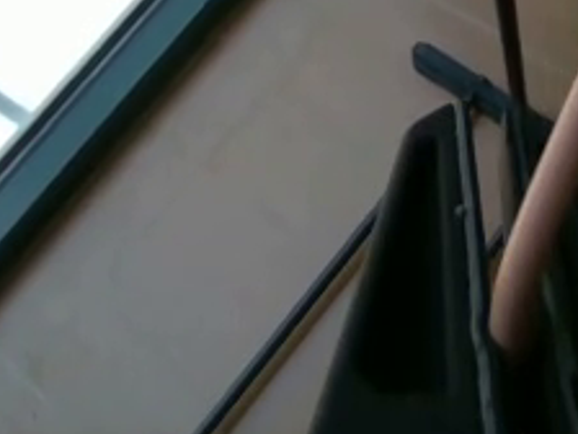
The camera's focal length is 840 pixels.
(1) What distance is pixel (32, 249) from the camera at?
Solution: 1.46 m
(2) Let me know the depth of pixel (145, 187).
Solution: 1.43 m
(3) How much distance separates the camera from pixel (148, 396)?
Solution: 1.30 m
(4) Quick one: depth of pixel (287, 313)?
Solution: 1.27 m
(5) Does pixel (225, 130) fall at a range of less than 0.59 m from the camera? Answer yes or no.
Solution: no
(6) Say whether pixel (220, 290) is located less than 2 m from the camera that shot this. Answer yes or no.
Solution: yes
